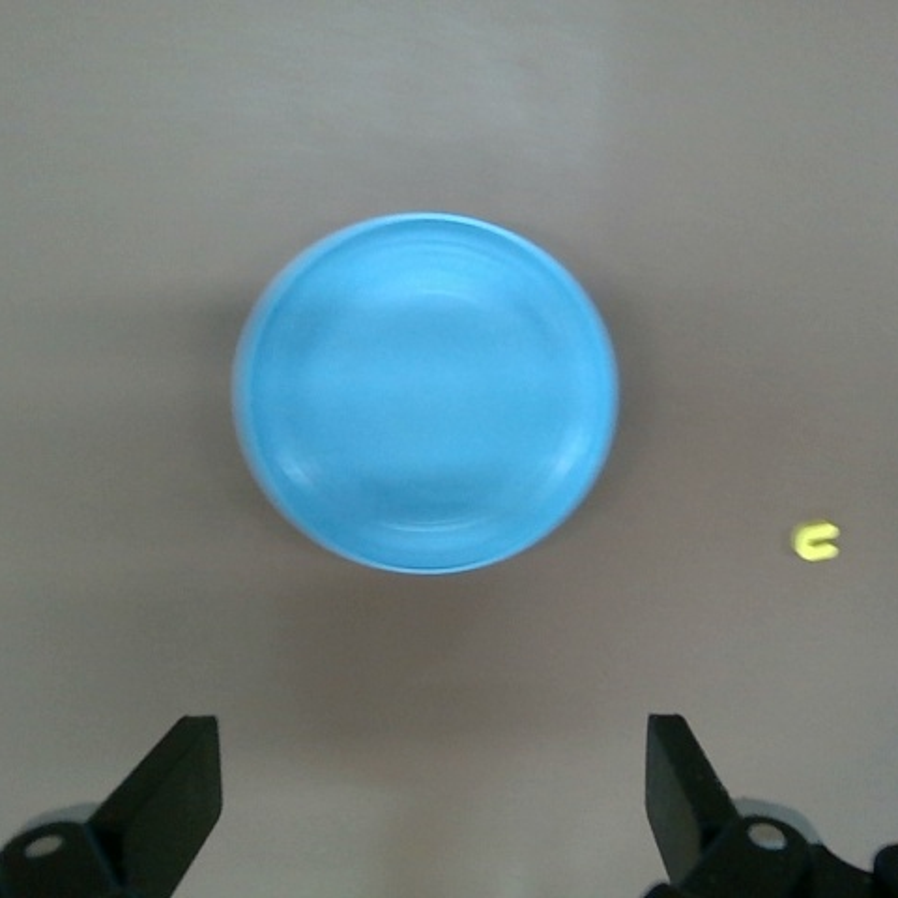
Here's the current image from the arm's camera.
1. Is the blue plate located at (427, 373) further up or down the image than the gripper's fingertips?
The blue plate located at (427, 373) is further up in the image.
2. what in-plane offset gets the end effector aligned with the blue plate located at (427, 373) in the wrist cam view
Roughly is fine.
The gripper is lined up with the blue plate once it moves 19 millimetres to the left and 87 millimetres up.
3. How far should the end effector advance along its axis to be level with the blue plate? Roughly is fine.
Measured along the approach axis, the fingertips are short of the blue plate by 236 millimetres.
